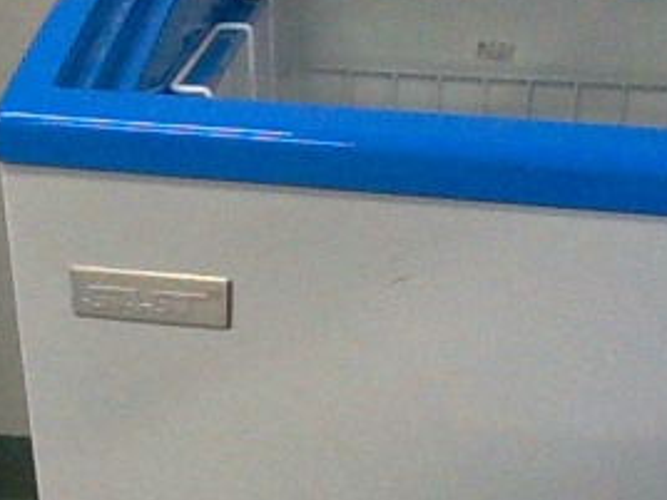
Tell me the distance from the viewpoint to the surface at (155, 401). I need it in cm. Approximately 45.1cm.
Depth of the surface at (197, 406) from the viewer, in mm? Approximately 451mm.
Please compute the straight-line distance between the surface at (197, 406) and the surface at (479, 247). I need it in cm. Approximately 14.7cm.
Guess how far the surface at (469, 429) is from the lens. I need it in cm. Approximately 44.2cm.
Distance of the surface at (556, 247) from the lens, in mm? Approximately 403mm.
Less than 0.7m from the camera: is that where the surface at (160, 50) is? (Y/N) Y.
